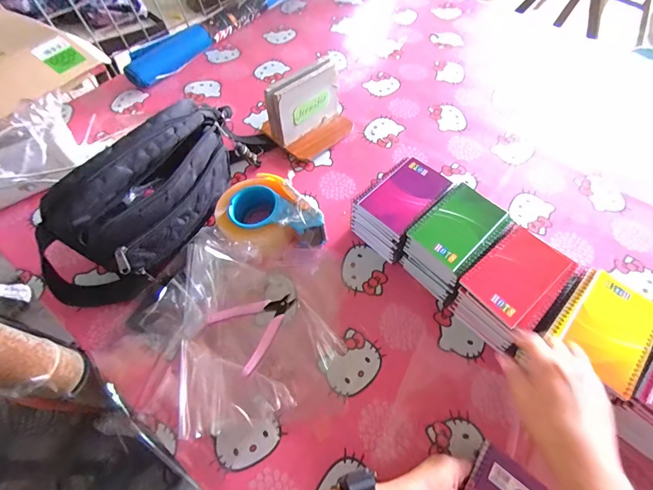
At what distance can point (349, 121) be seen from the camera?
0.704 m

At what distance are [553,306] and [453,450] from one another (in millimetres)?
215

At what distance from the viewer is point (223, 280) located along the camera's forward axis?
0.526m

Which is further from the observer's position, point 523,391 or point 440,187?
point 440,187

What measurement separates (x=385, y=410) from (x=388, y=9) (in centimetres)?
98.3

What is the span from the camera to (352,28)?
2.915 feet

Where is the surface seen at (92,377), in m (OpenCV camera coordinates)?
(-0.322, 0.182, 0.507)

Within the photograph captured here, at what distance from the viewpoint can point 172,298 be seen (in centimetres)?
49.7

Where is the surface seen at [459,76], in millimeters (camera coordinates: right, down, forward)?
(308, -391, 772)

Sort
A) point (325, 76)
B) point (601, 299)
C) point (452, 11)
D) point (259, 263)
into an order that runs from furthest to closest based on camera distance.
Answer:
1. point (452, 11)
2. point (325, 76)
3. point (259, 263)
4. point (601, 299)

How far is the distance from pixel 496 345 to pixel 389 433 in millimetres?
186

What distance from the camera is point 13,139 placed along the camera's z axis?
550mm

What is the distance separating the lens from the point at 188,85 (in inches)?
30.73

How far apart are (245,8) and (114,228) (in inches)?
28.41

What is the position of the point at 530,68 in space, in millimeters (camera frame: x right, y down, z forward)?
(496, -429, 801)

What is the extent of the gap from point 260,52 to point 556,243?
2.550ft

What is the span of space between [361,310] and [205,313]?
0.739ft

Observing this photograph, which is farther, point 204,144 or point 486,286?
point 204,144

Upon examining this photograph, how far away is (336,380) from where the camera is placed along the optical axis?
1.548ft

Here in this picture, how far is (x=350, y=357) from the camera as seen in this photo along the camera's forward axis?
48.3 cm

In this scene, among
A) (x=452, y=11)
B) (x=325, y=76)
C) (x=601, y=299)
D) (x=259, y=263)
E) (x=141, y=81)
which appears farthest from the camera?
(x=452, y=11)

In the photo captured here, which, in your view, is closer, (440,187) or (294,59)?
(440,187)

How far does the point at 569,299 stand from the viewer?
418mm
